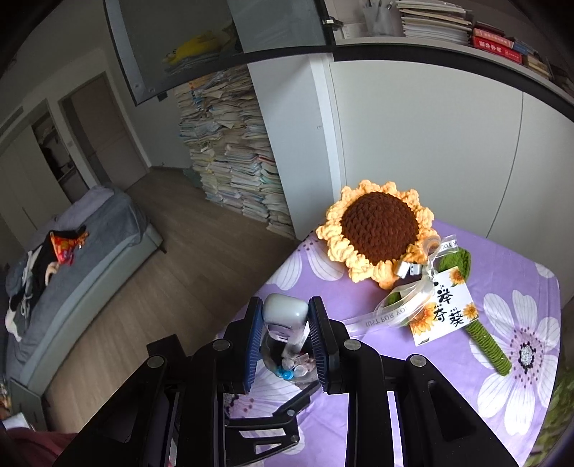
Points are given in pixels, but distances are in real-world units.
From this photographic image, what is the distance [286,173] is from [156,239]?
986 millimetres

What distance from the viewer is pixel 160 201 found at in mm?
2006

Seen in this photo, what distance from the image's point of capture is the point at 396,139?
1.647 feet

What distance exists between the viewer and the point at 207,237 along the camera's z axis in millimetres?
1362

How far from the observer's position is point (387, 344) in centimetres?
25.9

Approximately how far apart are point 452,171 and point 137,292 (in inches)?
64.03

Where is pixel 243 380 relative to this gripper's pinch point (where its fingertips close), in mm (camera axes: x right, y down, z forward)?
(-15, 8, -66)

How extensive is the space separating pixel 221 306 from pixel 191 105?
108.9 centimetres

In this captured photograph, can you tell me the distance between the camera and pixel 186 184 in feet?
6.812

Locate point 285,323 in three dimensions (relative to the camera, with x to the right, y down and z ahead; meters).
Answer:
(0.000, 0.040, 0.108)

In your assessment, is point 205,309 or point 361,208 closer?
point 361,208

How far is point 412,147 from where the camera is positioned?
485 mm

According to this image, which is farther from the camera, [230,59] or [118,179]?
[118,179]

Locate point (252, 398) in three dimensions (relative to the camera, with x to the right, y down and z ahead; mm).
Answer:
(-45, 207, 246)

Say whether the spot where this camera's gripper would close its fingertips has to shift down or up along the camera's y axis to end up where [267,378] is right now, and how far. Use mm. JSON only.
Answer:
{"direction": "down", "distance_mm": 145}

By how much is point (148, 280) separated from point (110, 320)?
0.398m

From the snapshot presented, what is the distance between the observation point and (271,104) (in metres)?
0.599

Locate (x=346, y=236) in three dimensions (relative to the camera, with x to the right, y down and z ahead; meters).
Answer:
(0.097, -0.014, 0.344)

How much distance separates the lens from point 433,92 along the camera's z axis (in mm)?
338

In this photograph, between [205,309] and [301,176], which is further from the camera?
[205,309]

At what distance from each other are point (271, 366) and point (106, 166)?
152.04 inches

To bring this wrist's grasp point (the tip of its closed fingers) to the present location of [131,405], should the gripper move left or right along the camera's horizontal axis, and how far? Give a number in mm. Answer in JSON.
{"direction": "left", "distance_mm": 50}

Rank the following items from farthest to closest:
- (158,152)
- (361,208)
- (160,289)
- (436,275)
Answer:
1. (158,152)
2. (160,289)
3. (361,208)
4. (436,275)

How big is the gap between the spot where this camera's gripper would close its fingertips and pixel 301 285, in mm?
237

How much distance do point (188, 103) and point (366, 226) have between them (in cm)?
120.8

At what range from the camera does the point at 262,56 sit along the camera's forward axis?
30.3 cm

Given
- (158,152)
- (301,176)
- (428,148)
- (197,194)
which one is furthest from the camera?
(158,152)
